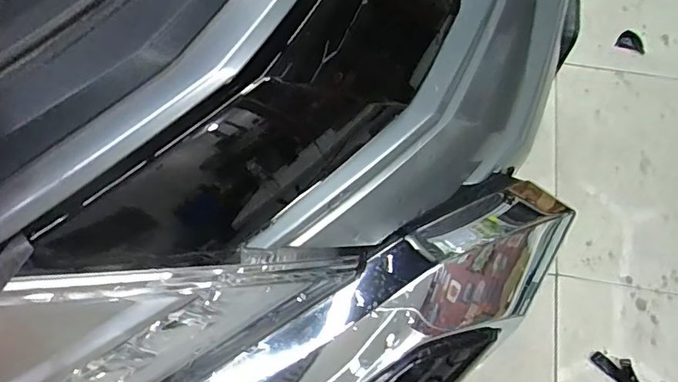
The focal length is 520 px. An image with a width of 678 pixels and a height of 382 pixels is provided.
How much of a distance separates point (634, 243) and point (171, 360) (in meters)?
1.29

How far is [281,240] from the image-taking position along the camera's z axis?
21.1 centimetres

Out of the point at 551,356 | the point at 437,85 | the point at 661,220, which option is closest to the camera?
the point at 437,85

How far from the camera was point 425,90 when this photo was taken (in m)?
0.24

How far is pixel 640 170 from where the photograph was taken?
4.266ft

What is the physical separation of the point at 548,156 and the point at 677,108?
0.38 meters

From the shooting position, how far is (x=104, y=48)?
15.8 centimetres

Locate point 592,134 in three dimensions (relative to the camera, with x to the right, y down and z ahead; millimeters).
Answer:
(664, -149, 1352)

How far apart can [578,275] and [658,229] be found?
9.48 inches

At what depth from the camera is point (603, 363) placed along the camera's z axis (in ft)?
3.68

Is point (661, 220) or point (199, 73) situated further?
point (661, 220)

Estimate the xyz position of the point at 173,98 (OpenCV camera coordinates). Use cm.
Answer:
(-5.2, -2.9, 16.2)

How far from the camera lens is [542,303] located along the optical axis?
1.15 m

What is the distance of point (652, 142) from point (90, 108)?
4.829 ft

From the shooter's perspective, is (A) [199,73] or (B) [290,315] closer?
(A) [199,73]

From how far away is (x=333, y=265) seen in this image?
0.779 ft

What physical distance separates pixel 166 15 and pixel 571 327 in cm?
120.7

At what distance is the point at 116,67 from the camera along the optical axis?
15.9cm

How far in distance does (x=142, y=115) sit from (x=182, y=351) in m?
0.10

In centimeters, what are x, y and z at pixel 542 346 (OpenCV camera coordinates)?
(44.9, 34.2, 113.6)

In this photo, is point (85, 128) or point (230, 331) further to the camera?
point (230, 331)

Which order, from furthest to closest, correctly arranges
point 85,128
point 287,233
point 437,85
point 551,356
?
point 551,356 → point 437,85 → point 287,233 → point 85,128

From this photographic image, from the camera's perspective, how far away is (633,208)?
1.25 metres
